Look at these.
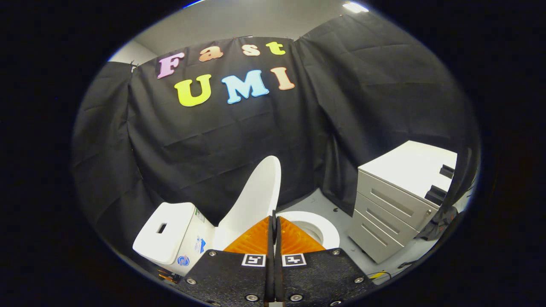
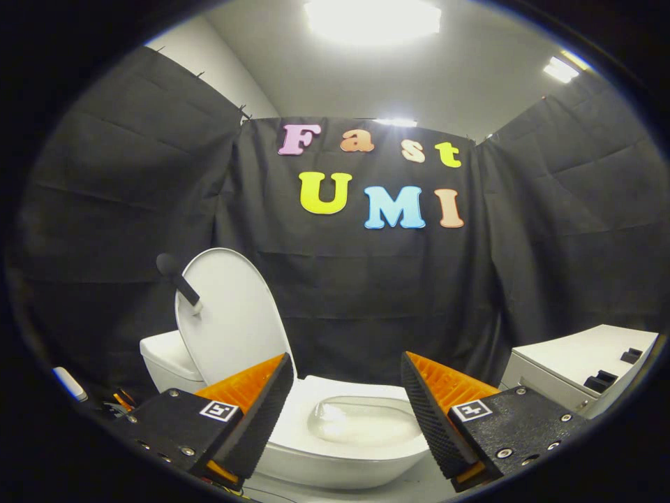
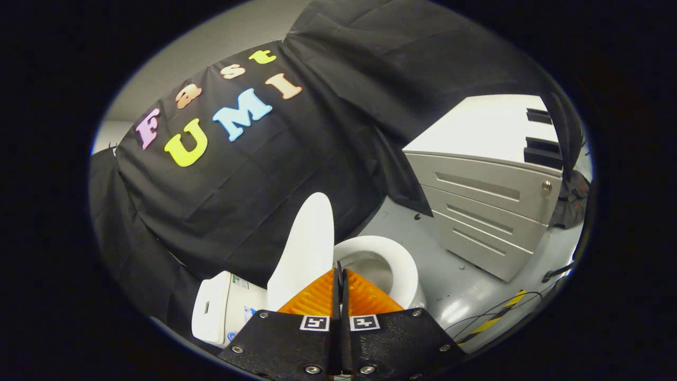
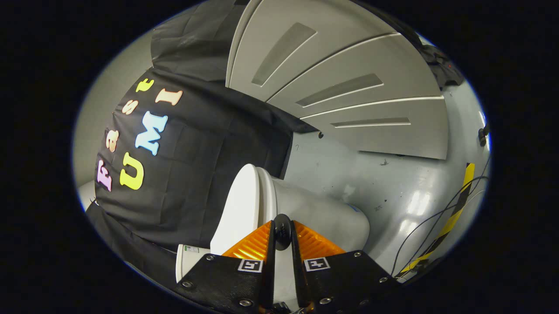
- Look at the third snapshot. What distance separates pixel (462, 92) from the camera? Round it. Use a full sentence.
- The camera is separated from pixel (462, 92) by 20 inches.
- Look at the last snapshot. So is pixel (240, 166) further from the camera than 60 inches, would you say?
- Nope.
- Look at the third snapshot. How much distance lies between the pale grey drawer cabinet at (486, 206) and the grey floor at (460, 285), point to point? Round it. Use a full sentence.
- The direct distance between the pale grey drawer cabinet at (486, 206) and the grey floor at (460, 285) works out to 17 inches.
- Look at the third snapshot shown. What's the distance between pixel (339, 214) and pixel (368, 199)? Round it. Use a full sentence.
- As the crow flies, pixel (339, 214) to pixel (368, 199) is 10 inches.
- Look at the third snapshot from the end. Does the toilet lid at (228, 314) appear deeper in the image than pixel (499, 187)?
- Nope.
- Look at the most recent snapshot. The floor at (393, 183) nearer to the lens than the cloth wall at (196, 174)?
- Yep.
